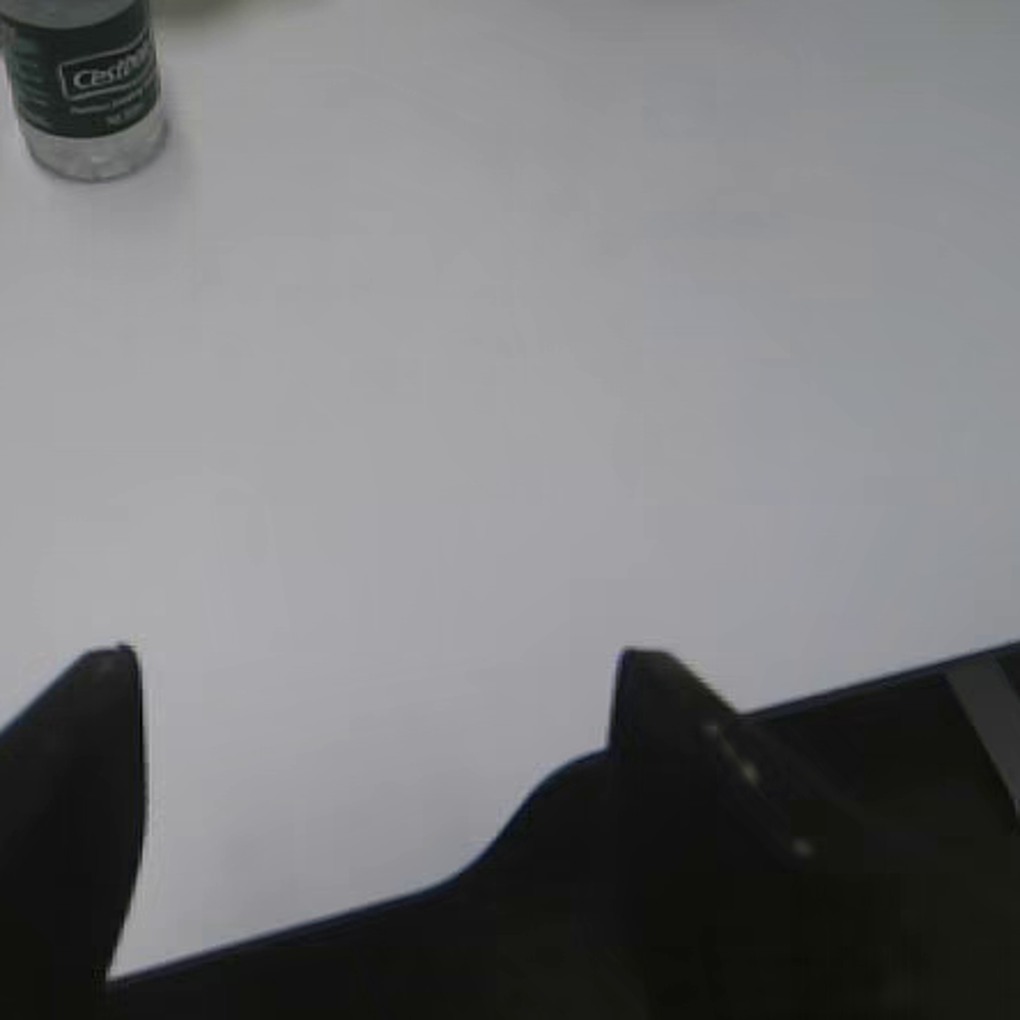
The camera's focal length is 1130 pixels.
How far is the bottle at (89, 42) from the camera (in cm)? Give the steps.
Physical size ≈ 5.3 cm
Endpoints: (2, 53), (153, 34)
Size in pixels = √((153 − 2)² + (53 − 34)²) = 152 px
Depth = focal length × physical size ÷ size in pixels = 1130 × 5.3 ÷ 152 = 39.4 cm
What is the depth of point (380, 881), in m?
0.304
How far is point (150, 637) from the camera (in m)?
0.339
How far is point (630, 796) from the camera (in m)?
0.110
